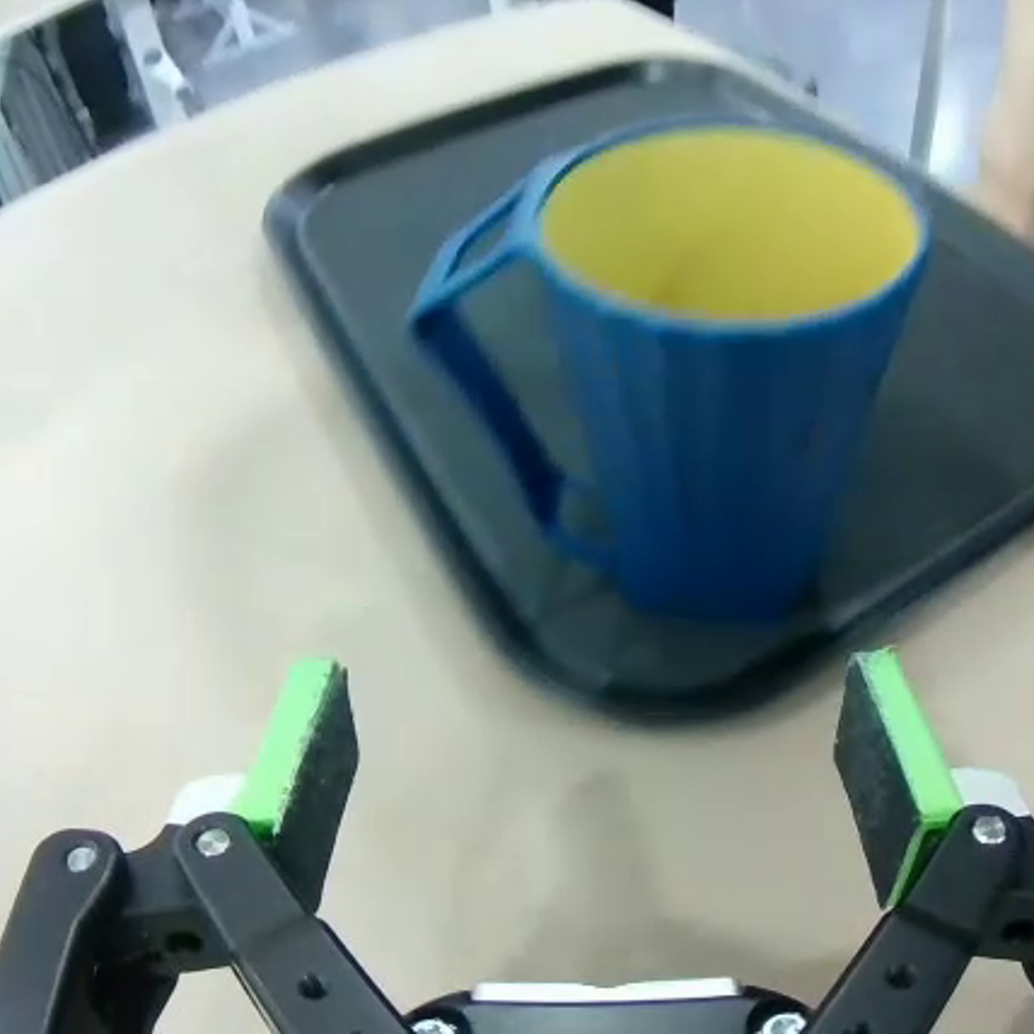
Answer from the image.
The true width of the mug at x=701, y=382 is 0.10 m.
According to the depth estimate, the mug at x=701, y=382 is 0.15 m from the camera.
